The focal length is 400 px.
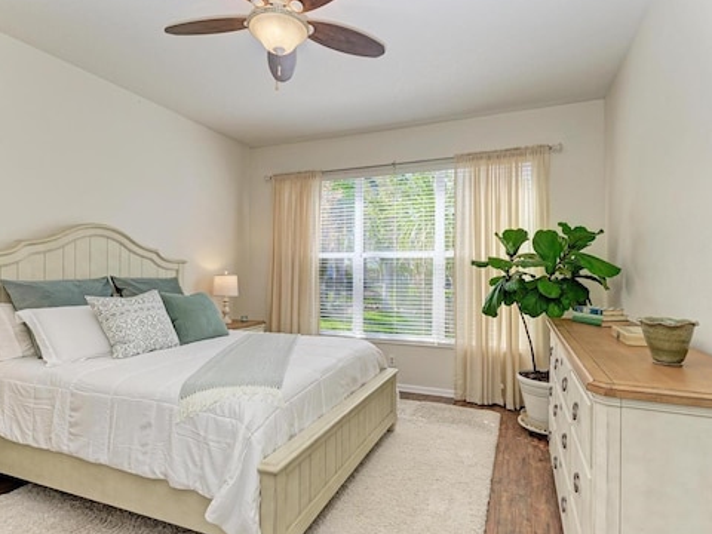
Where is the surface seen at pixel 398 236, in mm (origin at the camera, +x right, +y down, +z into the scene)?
(441, -309, 4104)

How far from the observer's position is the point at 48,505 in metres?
2.11

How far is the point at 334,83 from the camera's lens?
3.15 metres

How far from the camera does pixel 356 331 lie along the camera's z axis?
4293mm

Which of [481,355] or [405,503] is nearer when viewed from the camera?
[405,503]

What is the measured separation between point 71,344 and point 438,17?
277cm

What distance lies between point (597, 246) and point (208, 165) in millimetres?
3834

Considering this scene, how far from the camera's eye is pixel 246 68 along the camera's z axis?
9.67 ft

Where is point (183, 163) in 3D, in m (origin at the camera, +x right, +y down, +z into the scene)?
(-1.67, -1.00, 3.95)

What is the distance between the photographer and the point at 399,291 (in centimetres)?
412

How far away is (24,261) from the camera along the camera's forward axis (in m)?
2.62

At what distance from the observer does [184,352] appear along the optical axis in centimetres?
247

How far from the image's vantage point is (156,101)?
359 centimetres

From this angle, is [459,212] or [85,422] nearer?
[85,422]

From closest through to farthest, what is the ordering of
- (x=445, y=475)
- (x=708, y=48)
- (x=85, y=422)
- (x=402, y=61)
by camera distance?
(x=708, y=48) → (x=85, y=422) → (x=445, y=475) → (x=402, y=61)

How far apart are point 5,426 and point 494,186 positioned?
378cm

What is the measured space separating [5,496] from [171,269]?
1.96 meters

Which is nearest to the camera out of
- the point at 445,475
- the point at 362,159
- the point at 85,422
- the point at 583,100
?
the point at 85,422

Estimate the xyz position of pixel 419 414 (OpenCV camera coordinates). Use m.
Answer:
(0.53, 1.24, 3.32)

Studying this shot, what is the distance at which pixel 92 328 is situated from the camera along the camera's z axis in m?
2.43

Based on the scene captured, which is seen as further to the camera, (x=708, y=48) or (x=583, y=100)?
(x=583, y=100)

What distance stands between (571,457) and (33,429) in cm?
249

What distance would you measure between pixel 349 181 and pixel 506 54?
6.64 feet
